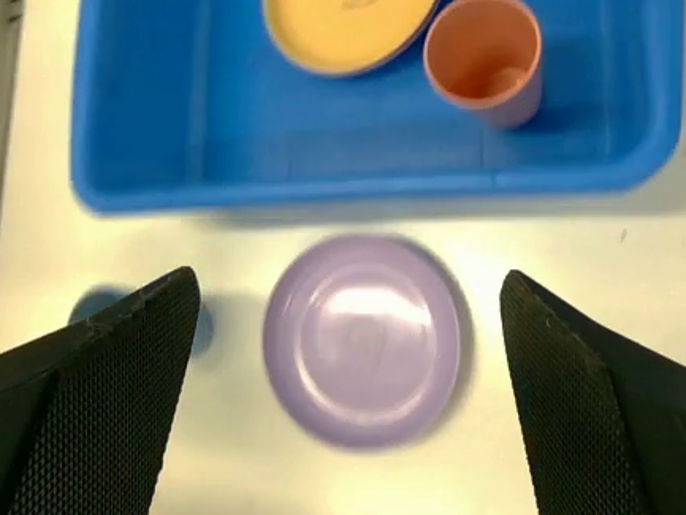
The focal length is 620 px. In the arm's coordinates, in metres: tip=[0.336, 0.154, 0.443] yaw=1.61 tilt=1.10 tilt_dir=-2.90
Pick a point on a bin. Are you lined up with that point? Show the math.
Bin: at (374, 187)
Where the gripper would land if it went straight down: (555, 309)
Offset right in the picture ≈ -0.107 m
Offset up in the picture ≈ 0.086 m
Picture right, in the arm's axes = (cos(yaw), sin(yaw)) = (cos(1.61), sin(1.61)) = (-0.039, 0.999)
Picture up, in the arm's axes = (-sin(yaw), cos(yaw)) = (-0.999, -0.039)
Move = offset right · picture right + offset up · picture up = -0.107 · (-0.039, 0.999) + 0.086 · (-0.999, -0.039) = (-0.082, -0.110) m
Target = tip + move = (0.336, 0.154) + (-0.082, -0.110) = (0.254, 0.044) m
Length of the move = √((-0.082)² + (-0.110)²) = 0.137 m
Lined up (within 0.02 m)? 0.137 ≥ 0.02, so no
